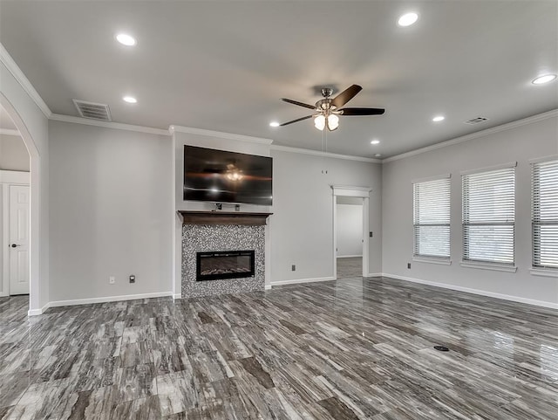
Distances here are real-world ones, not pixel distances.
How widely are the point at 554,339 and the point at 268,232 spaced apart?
174 inches

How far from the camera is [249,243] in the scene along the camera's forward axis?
5.82m

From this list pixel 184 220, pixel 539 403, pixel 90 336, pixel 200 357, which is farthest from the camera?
pixel 184 220

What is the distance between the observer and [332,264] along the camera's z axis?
23.1 feet

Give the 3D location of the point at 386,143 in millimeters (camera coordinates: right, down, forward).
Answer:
(2319, -1427, 6254)

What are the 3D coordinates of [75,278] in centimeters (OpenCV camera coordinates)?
(-334, 112, 477)

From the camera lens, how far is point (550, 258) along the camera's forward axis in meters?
4.52

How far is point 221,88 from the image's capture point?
3738 mm

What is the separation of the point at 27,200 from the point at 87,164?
1.70 meters

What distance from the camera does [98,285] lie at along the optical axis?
490 centimetres

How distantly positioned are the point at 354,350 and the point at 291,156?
4519 mm

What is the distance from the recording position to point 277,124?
16.7ft

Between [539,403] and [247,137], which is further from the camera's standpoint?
[247,137]

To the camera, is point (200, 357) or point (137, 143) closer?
point (200, 357)

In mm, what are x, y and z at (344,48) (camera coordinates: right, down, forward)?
(649, -1590, 2863)

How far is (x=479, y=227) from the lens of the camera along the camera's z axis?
557cm

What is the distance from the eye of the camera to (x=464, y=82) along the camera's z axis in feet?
11.7

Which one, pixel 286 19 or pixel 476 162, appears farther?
pixel 476 162

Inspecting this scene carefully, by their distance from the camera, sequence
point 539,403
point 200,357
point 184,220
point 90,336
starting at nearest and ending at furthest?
point 539,403 → point 200,357 → point 90,336 → point 184,220

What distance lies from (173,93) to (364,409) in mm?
4023

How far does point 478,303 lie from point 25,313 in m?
7.14

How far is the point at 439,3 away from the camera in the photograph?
226 centimetres

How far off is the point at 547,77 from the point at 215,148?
4.92 meters
